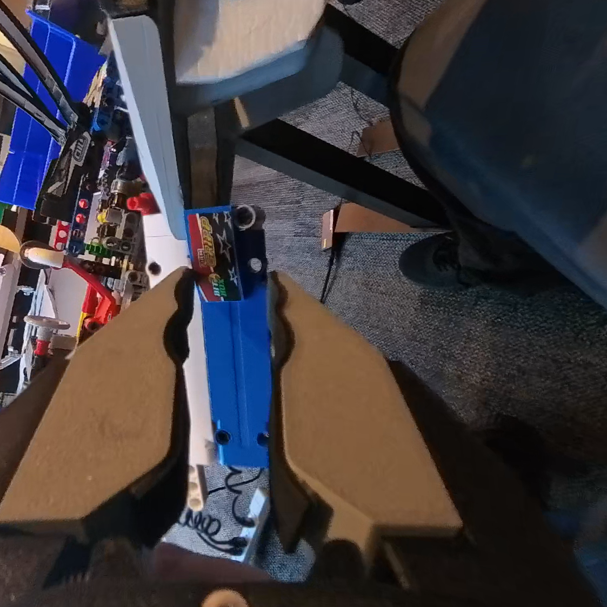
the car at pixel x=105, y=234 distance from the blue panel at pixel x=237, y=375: 15.6 cm
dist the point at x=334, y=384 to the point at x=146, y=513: 4.3 cm
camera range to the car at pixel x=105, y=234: 24.8 cm
